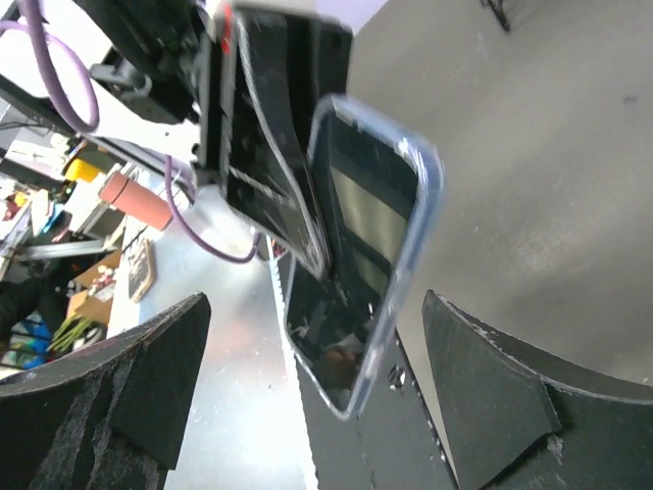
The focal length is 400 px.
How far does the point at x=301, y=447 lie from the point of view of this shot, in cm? 35.7
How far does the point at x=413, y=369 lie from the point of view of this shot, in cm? 32.0
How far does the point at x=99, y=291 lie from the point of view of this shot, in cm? 224.0
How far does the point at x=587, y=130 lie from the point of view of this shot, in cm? 30.2
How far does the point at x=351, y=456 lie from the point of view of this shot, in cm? 31.8
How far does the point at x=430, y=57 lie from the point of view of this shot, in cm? 46.8
